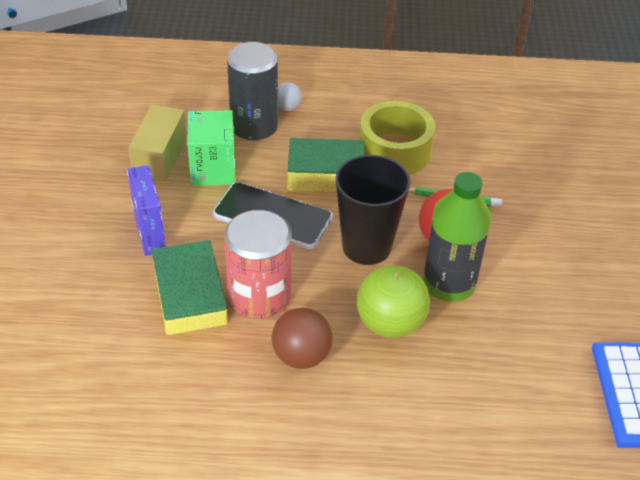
How far from the camera would you say the cup near 366,220 is? Reply in plain English.
Answer: That's 112 cm.
Compute the depth of the sponge near 318,162 in camera coordinates. Reply in plain English.
Answer: The camera is 126 cm from the sponge near 318,162.
The point at 551,226 vs the bottle near 457,240: is the first one nearer the camera? (Y/N)
Answer: N
Estimate the camera's range to the point at 31,418. Reply in plain English.
Answer: Its depth is about 103 cm.
Has the point at 320,227 got more than 58 cm of space between it and the camera? (Y/N)
Answer: Y
Given the point at 56,278 and the point at 598,47, return the one closer to the camera. Reply in plain English.
Answer: Pretty sure it's the point at 56,278.
How far into the scene is the point at 103,139, counting from the camera? Reply in plain English.
Answer: 134 cm from the camera.
